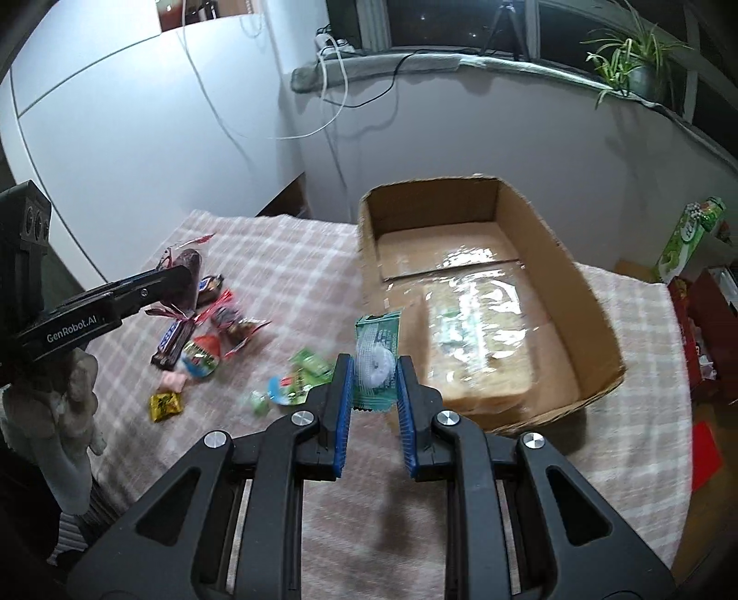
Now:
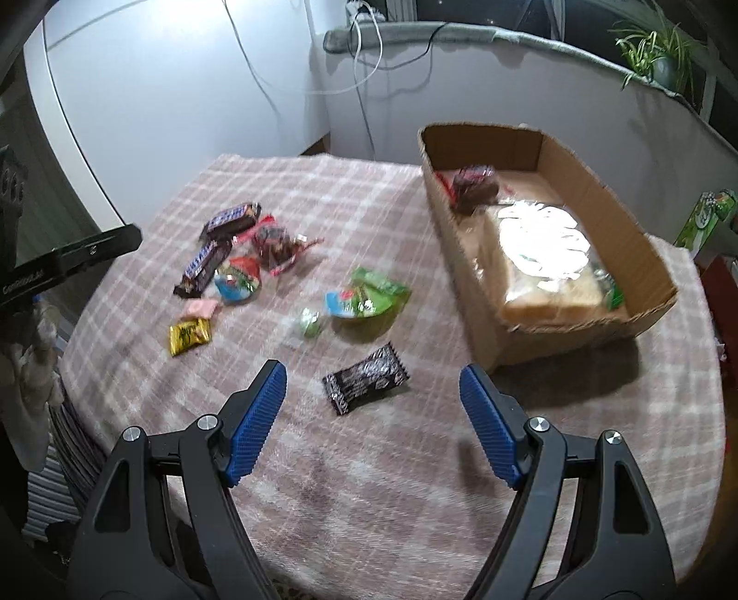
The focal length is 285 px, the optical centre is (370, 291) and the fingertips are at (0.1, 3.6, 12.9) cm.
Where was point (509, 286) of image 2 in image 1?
[427, 380]
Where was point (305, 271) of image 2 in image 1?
[257, 349]
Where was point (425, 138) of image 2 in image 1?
[370, 203]
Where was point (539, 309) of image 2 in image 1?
[456, 402]
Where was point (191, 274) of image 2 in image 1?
[163, 348]
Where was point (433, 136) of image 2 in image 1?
[378, 200]
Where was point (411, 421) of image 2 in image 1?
[339, 492]
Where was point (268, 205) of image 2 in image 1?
[229, 275]
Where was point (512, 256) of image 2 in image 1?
[437, 343]
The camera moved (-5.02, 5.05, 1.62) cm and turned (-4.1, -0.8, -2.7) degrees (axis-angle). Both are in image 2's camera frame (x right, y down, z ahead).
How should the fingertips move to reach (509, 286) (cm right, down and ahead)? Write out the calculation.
Match in image 1: (427, 380)
Lens distortion: too large to triangulate
Depth ~ 16.6 cm
Right of the camera ~ 8.8 cm
Down from the camera ~ -0.3 cm
Offset = (right, down, depth) - fingertips = (8.8, -0.3, 16.6) - (0.1, 3.6, 12.9) = (8.7, -3.9, 3.7) cm
Is that point where the fingertips would close? no
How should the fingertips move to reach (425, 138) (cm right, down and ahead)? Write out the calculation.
Match in image 1: (370, 203)
Lens distortion: too large to triangulate
Depth ~ 28.0 cm
Right of the camera ~ 6.2 cm
Down from the camera ~ -17.0 cm
Offset = (right, down, depth) - fingertips = (6.2, -17.0, 28.0) - (0.1, 3.6, 12.9) = (6.1, -20.6, 15.1) cm
Is that point where the fingertips would close? no
